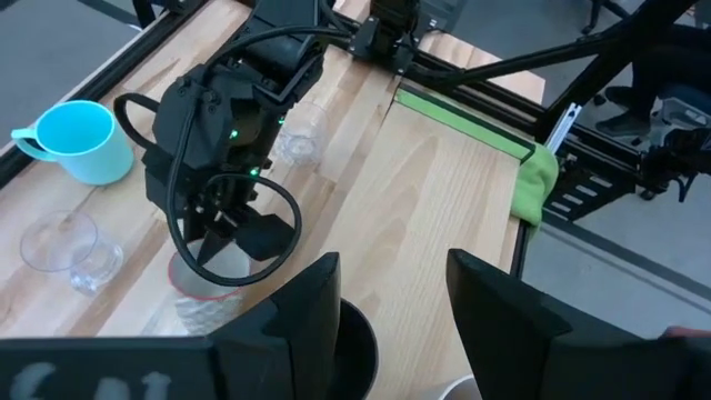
1. Do I correct left or right to get aligned with the tumbler at pixel [358, 338]?
left
2. Advance the TCP 7 centimetres along its approach direction: would it remain short of the tumbler at pixel [358, 338]? Write 1 for yes and 0 for no.
1
